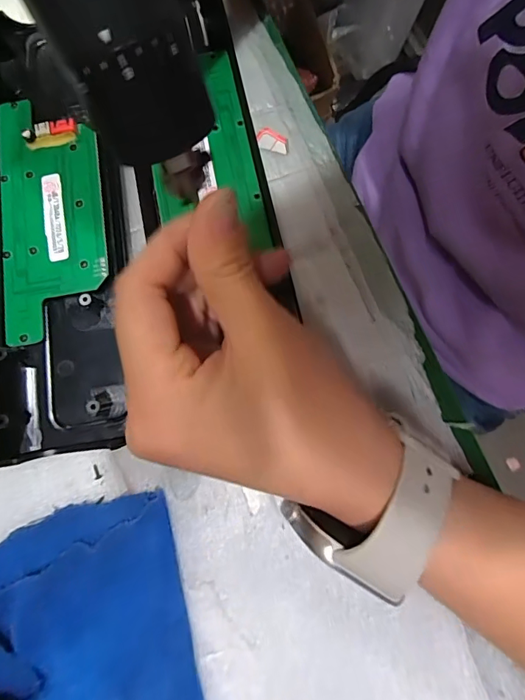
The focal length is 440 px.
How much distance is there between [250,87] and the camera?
9.32 inches

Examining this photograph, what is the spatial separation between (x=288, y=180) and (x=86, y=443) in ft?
0.563

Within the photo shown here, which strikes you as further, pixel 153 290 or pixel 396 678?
pixel 396 678

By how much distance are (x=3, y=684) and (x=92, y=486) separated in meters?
0.078

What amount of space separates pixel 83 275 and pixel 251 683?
0.198m

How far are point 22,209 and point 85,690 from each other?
0.731 ft

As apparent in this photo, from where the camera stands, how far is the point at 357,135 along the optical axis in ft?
1.314

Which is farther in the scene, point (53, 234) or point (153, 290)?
point (53, 234)

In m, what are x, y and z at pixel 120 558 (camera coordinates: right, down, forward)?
(-0.065, 0.087, 0.221)

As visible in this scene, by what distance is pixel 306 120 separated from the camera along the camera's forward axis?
24.0 cm

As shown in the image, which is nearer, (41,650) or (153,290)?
(153,290)

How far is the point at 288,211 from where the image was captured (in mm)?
236

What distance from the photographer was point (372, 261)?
24.3 centimetres

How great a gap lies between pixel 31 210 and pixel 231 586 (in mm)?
209

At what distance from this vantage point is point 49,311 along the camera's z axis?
22.7 cm

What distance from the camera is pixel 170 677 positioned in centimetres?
22.1

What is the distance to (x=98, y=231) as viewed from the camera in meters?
0.221

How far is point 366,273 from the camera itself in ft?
0.793

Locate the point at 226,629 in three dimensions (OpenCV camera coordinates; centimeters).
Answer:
(-1.8, 11.6, 22.8)

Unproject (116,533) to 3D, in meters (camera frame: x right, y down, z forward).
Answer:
(-0.068, 0.077, 0.222)
